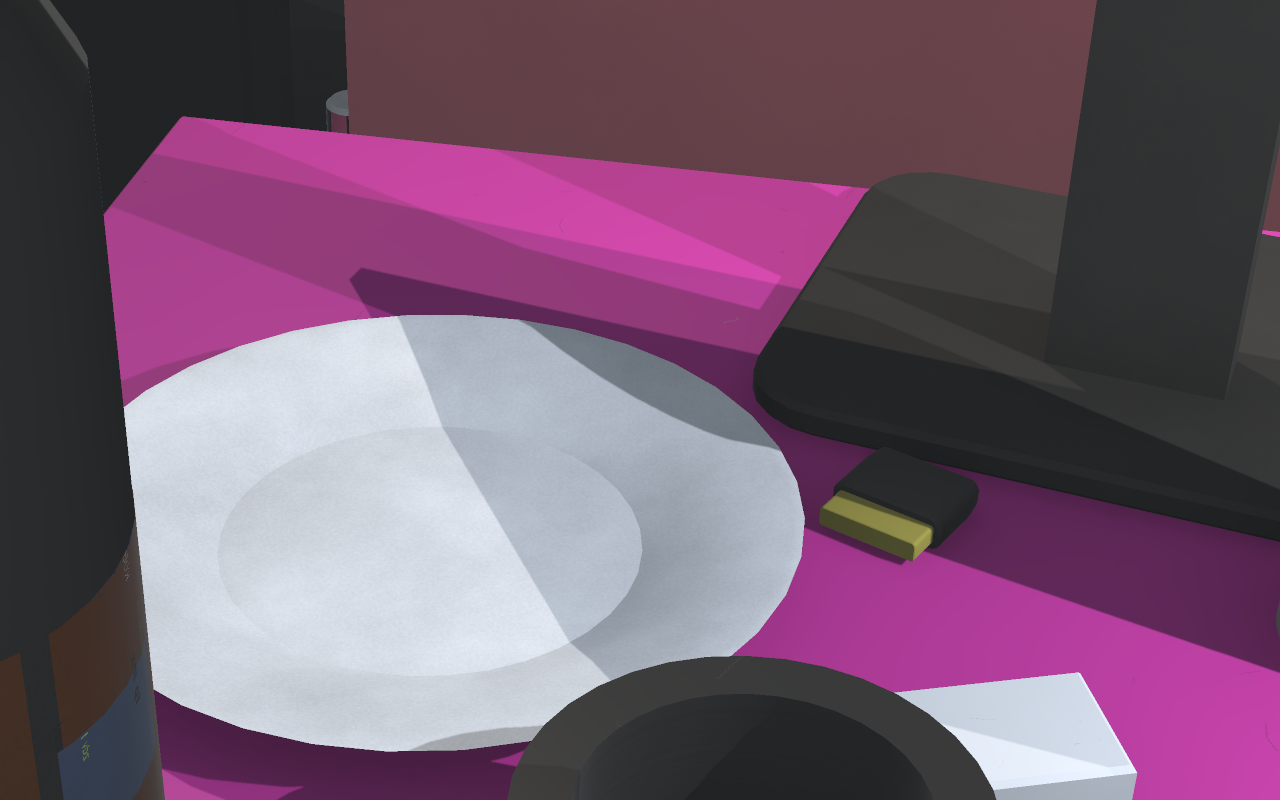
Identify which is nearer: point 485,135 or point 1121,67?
point 1121,67

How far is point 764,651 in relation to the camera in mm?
598

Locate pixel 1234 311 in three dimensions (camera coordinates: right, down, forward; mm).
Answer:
(174, -26, 675)

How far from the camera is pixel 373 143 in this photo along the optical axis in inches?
33.11

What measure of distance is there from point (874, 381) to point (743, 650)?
0.415 feet

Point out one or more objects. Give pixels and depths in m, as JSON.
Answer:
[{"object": "plug", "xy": [899, 503], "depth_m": 0.639}, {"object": "plate", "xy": [445, 528], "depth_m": 0.633}]

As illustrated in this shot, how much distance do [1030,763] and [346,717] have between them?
0.16m

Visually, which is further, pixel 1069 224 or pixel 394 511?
pixel 1069 224

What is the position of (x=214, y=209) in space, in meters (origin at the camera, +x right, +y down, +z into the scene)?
(-0.146, -0.066, 0.794)

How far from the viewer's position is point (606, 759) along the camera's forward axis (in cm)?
49.8

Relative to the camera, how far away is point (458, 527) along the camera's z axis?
2.077 ft

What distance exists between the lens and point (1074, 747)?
21.06 inches

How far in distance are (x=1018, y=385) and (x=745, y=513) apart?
0.375 ft

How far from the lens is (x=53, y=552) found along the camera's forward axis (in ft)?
1.12

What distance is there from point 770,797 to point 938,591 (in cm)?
11.7

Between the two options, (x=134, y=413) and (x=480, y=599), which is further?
(x=134, y=413)

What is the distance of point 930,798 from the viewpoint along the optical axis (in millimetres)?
483

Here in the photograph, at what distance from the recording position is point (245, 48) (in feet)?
5.38
